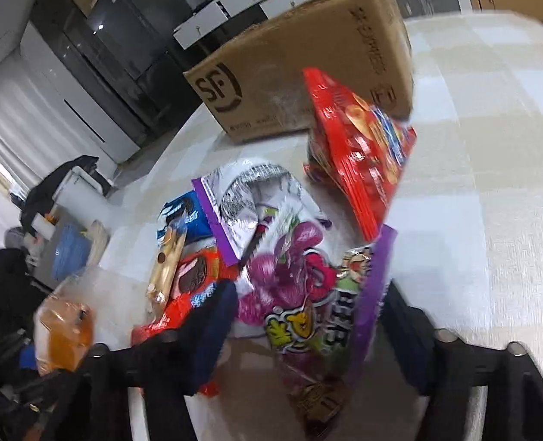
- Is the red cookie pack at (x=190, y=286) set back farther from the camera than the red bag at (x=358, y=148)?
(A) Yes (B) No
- A
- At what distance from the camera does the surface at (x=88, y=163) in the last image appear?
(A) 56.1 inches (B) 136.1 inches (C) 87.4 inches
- A
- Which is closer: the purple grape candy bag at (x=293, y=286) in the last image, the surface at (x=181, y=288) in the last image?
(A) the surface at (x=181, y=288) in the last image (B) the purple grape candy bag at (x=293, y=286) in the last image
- B
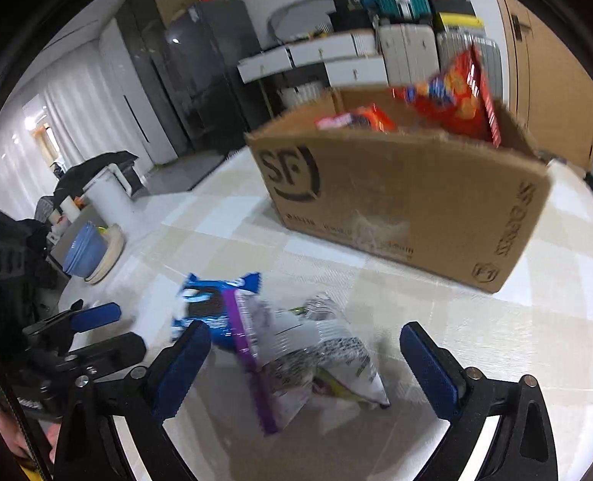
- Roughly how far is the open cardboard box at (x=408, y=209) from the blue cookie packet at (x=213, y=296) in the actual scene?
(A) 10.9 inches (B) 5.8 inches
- B
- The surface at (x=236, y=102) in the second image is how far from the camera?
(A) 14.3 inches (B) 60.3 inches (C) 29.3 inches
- B
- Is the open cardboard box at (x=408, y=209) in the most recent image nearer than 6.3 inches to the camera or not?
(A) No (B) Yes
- B
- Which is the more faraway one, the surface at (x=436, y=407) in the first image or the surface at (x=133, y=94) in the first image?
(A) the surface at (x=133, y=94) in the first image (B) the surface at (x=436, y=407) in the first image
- A
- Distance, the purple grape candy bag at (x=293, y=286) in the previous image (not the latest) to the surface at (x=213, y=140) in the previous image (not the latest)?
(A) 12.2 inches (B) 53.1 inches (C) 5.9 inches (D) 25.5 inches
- A
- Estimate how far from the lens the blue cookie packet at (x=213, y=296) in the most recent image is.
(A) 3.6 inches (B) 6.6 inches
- B
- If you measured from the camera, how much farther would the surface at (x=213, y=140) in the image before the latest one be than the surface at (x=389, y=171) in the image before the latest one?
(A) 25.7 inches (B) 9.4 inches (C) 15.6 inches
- B
